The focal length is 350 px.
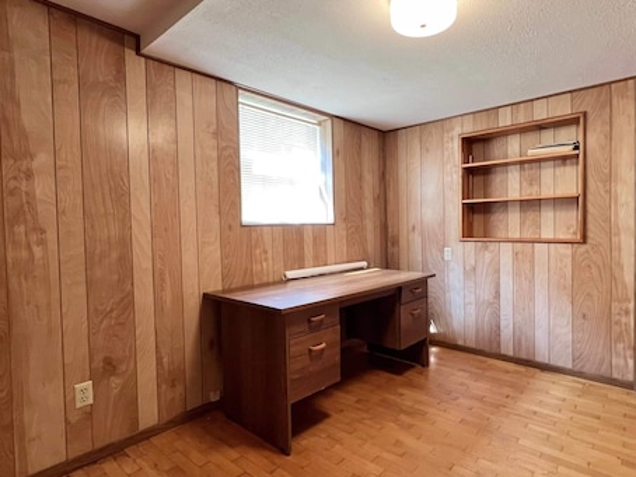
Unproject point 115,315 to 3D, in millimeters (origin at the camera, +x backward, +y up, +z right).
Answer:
(-1918, -399, -1034)

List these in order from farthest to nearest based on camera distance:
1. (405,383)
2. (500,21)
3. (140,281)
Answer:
(405,383) > (140,281) > (500,21)

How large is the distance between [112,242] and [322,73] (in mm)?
1554

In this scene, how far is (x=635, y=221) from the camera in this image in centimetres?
215

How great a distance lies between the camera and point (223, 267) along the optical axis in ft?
7.73

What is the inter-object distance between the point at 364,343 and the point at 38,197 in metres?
2.56

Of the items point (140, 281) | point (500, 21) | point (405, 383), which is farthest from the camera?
point (405, 383)

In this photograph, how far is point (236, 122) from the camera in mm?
2394

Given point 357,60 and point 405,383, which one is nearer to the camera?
point 357,60

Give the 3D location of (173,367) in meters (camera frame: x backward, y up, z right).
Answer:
(-2.12, -0.75, -0.83)

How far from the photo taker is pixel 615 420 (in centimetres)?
188

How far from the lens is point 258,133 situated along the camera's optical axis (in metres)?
2.60

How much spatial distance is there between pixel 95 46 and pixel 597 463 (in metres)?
3.18

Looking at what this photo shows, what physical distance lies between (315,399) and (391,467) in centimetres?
82

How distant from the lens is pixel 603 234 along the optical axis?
7.55 ft

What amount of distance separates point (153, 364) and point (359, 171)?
2.29m

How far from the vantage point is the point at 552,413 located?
6.56ft

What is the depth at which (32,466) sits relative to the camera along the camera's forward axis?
1.69 m

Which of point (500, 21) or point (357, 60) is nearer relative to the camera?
point (500, 21)

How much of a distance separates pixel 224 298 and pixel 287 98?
61.2 inches

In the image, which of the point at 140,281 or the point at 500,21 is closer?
the point at 500,21

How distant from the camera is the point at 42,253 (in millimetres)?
1711

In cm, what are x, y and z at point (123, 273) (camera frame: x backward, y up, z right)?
(-195, -18, -101)
